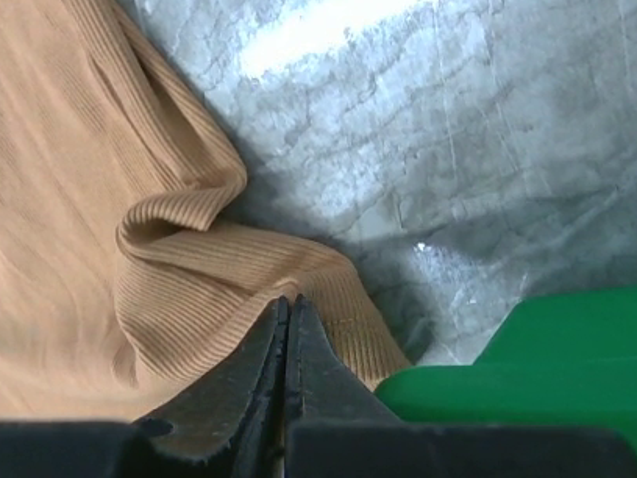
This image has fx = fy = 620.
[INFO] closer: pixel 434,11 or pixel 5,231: Pixel 434,11.
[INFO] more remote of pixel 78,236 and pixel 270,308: Pixel 78,236.
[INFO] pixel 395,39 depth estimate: 0.140 metres.
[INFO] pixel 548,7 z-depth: 0.121 metres.
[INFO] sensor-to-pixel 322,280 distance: 0.169 metres.
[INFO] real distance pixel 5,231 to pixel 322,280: 0.158 metres.
